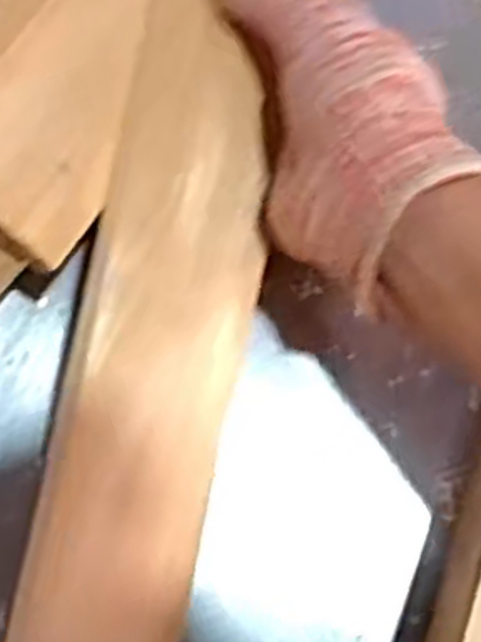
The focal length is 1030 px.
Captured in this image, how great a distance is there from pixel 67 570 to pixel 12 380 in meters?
0.113

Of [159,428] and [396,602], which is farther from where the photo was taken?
[396,602]

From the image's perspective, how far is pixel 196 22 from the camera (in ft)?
1.358

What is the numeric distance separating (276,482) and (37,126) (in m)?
0.196

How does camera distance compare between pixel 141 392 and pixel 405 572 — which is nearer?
pixel 141 392

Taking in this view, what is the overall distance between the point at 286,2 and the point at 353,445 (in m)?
0.206

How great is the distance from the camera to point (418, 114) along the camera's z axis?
0.379 metres

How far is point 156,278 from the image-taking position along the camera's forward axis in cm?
41.1

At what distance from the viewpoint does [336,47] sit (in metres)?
0.380

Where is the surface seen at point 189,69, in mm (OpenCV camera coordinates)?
(-21, -101, 414)

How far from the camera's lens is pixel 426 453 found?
18.99 inches

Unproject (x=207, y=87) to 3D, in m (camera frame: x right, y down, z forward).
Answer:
(-0.013, -0.094, 0.418)

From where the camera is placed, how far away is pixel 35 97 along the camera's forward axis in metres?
0.407

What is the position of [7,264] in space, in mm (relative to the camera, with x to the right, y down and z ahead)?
(-98, -24, 429)

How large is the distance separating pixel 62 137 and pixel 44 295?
0.318ft

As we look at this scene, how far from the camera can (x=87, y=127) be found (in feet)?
1.355

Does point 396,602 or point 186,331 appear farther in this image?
point 396,602

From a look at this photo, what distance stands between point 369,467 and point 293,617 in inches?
3.05

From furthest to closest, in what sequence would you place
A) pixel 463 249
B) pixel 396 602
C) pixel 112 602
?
pixel 396 602
pixel 112 602
pixel 463 249

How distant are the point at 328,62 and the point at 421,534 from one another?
22.0 centimetres

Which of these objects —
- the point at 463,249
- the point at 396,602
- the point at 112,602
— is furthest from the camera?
the point at 396,602

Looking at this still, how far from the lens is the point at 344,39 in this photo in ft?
1.254

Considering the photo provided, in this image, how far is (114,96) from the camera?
0.413m
